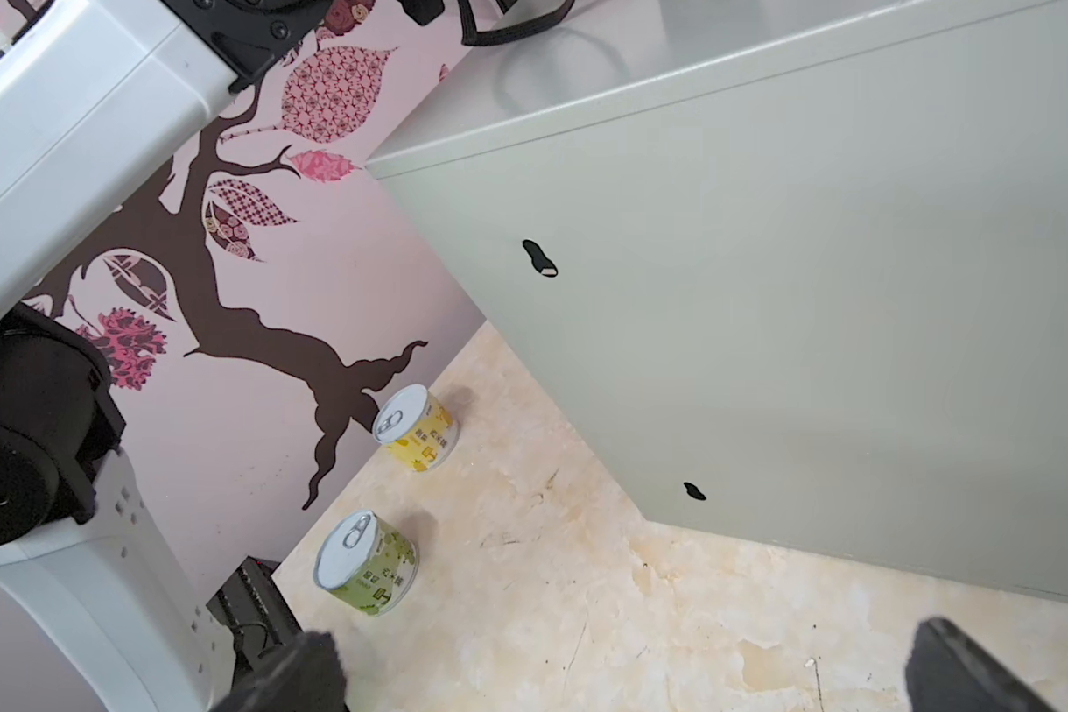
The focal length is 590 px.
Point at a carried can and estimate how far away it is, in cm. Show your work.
Location: (368, 558)
Opposite edges: (328, 537), (405, 592)
Apparent size = sqrt((405 - 328)^2 + (592 - 537)^2) = 95 px
Actual size: about 9.1 cm
Distance = focal length * actual size / apparent size = 590 * 9.1 / 95 = 56.5 cm
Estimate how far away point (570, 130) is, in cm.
22.8
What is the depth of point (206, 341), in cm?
66.9
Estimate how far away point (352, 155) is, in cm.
74.5
